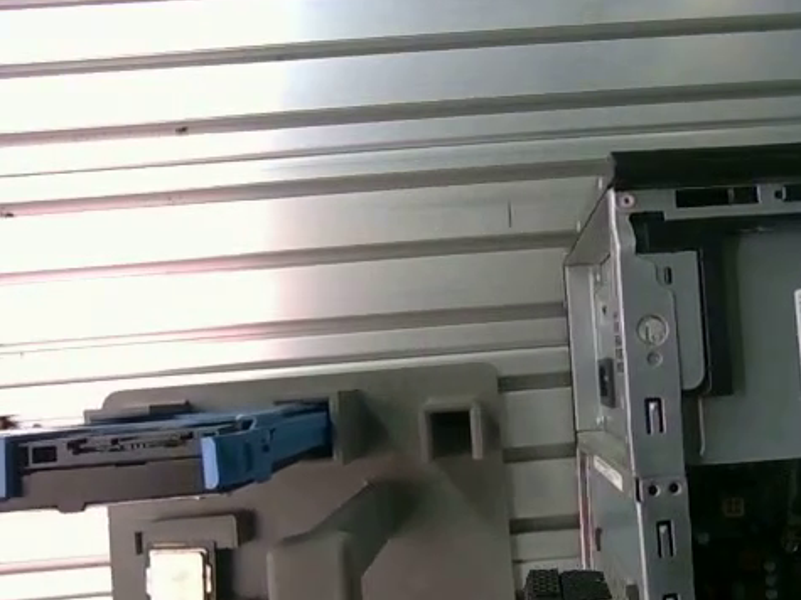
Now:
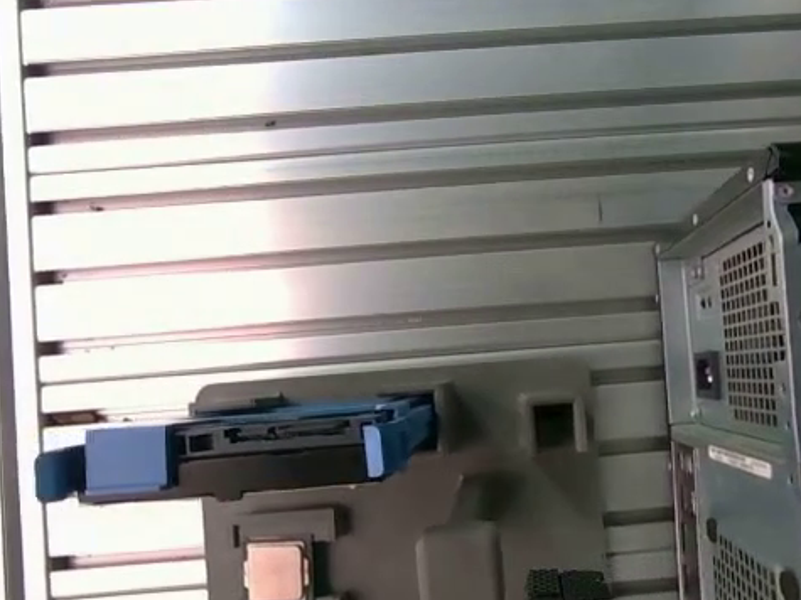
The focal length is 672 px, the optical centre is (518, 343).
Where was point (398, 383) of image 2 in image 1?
[305, 389]
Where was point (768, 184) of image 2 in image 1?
[610, 194]
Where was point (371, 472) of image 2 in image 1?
[208, 484]
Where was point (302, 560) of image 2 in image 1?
[204, 567]
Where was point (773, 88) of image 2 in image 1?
[686, 93]
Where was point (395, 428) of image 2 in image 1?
[239, 439]
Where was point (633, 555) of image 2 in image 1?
[541, 562]
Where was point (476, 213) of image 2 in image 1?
[385, 219]
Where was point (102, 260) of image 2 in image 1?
[10, 266]
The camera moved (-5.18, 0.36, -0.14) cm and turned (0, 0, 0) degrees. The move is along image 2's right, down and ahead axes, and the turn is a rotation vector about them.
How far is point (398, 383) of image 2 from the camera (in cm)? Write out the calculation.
Match in image 1: (305, 389)
Lens distortion: small
Corrected for the turn = (305, 389) rotated by (0, 0, 0) degrees = (305, 389)
Parallax in x = 305 - 398 = -93 px
Pixels from centre = 305 - 518 = -213 px
Depth = (focal length * move right - pixels from centre * move ahead) / parallax = (672 * (-5.18) - (-213) * (-0.14)) / (-93) = (-3480.96 - 29.82) / (-93) = -3510.78 / (-93) = 37.8 cm
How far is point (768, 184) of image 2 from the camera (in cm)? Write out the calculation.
Match in image 1: (610, 194)
Lens distortion: small
Corrected for the turn = (610, 194) rotated by (0, 0, 0) degrees = (610, 194)
Parallax in x = 610 - 768 = -158 px
Pixels from centre = 610 - 518 = 92 px
Depth = (focal length * move right - pixels from centre * move ahead) / parallax = (672 * (-5.18) - 92 * (-0.14)) / (-158) = (-3480.96 - (-12.88)) / (-158) = -3468.08 / (-158) = 21.9 cm
